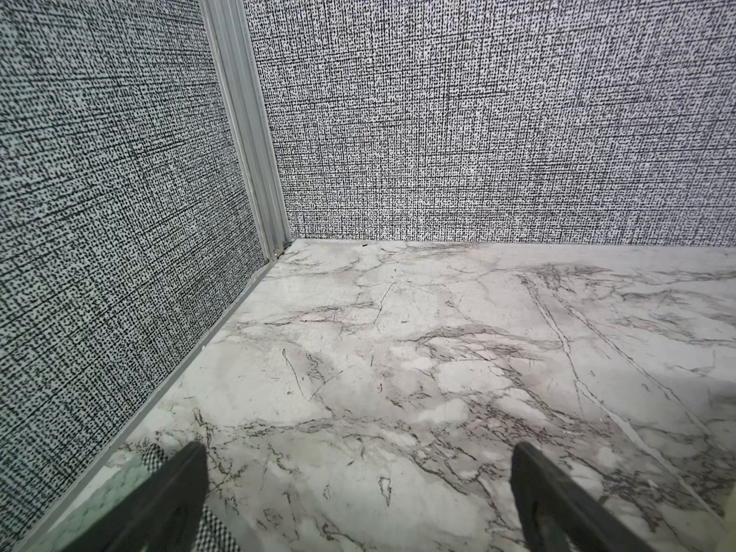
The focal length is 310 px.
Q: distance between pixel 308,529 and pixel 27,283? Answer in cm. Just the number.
27.6
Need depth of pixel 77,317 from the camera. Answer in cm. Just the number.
26.2
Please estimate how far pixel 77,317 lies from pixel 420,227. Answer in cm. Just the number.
42.7
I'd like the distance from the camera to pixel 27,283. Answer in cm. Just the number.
23.0
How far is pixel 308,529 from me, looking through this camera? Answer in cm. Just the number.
17.6
